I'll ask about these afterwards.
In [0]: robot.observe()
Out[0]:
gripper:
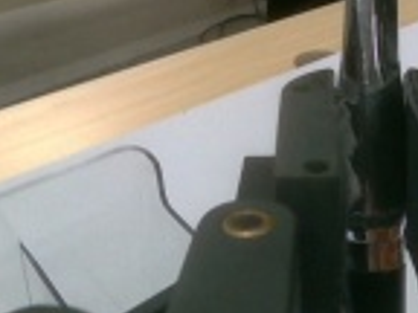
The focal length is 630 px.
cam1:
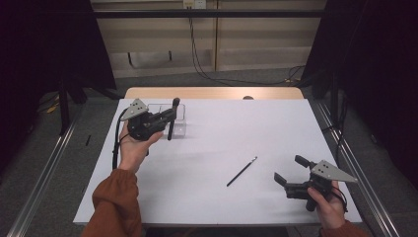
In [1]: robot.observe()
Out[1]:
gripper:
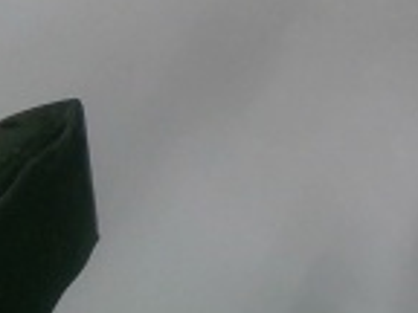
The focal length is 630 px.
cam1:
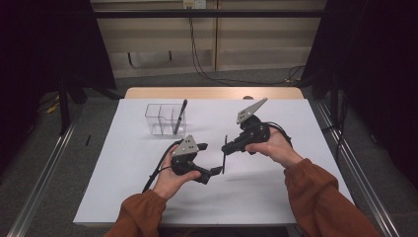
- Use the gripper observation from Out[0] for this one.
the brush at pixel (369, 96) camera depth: 3.3 in.
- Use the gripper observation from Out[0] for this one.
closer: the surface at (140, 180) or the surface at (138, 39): The surface at (140, 180).
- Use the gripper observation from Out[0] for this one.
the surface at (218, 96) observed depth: 18.4 in.
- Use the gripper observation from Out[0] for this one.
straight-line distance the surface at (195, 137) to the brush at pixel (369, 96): 12.3 in.
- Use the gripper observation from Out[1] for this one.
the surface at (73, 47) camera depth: 10.6 in.
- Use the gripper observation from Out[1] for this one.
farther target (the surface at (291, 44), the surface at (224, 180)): The surface at (291, 44).
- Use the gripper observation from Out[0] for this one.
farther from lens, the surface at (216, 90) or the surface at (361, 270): The surface at (216, 90).
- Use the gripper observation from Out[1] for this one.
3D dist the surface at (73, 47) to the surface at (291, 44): 3.6 in.
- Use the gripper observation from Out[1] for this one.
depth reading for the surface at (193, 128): 9.3 in.
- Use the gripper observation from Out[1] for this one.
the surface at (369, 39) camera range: 10.7 in.
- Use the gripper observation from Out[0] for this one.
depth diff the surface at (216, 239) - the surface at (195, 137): -12.9 in.
